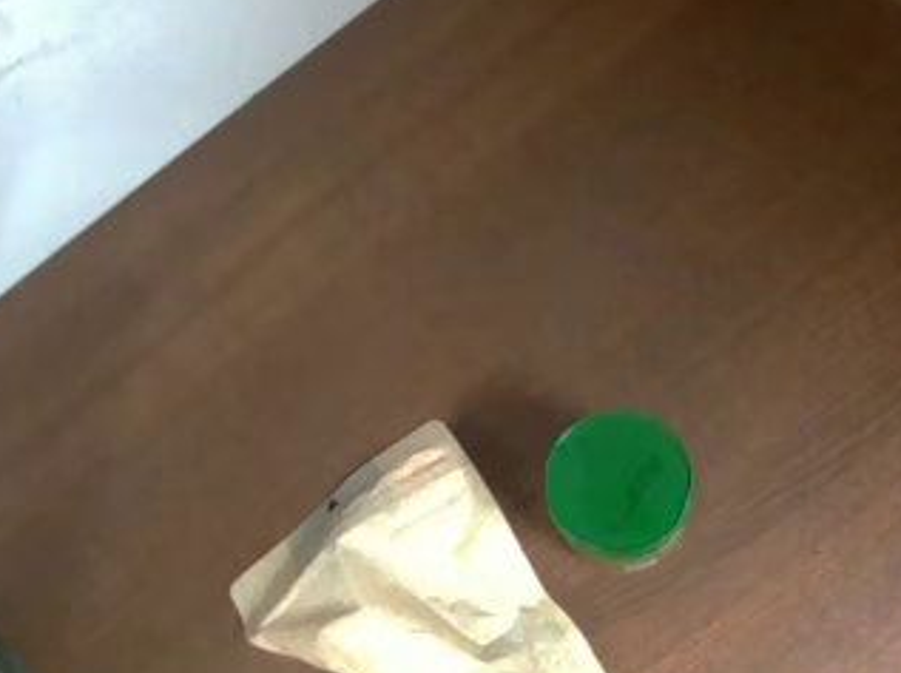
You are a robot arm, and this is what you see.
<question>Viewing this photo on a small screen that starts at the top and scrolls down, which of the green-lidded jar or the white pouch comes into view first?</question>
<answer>the green-lidded jar</answer>
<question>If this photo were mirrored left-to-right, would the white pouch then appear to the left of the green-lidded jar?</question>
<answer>no</answer>
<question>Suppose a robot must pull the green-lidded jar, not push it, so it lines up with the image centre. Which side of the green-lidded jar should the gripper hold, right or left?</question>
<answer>left</answer>
